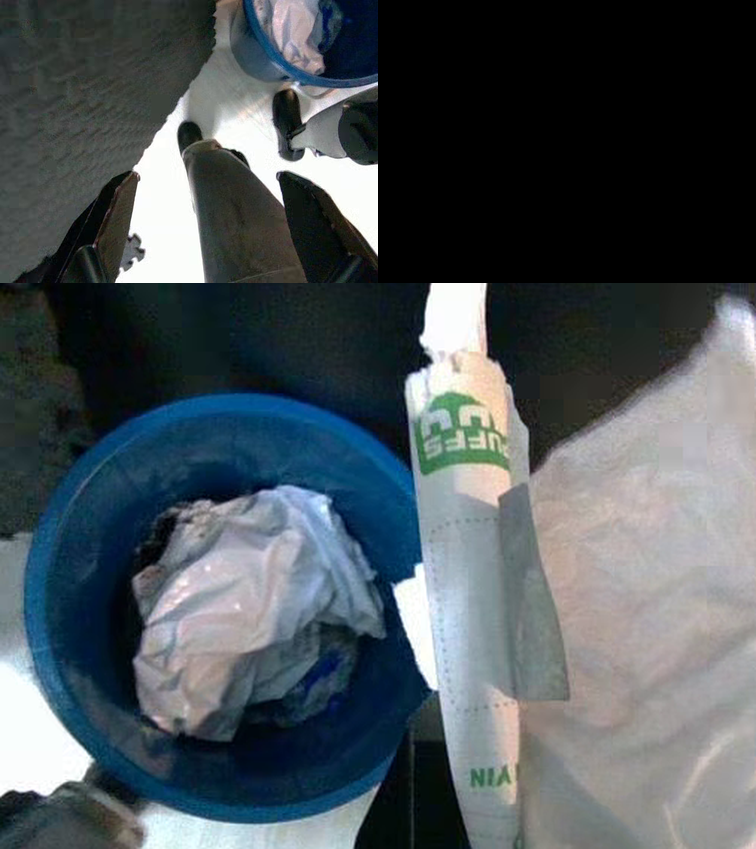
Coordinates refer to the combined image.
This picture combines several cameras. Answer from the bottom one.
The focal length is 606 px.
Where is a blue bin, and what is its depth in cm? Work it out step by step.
Position in the image: (64, 577)
Opposite edges: (211, 397), (237, 822)
Span in the image = √((237 − 211)² + (822 − 397)²) = 426 px
True span ≈ 32.3 cm
Depth = focal length × true span / span in the image = 606 × 32.3 / 426 = 45.9 cm
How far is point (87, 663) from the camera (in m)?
0.456
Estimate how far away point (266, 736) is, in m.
0.604
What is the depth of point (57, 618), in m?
0.416
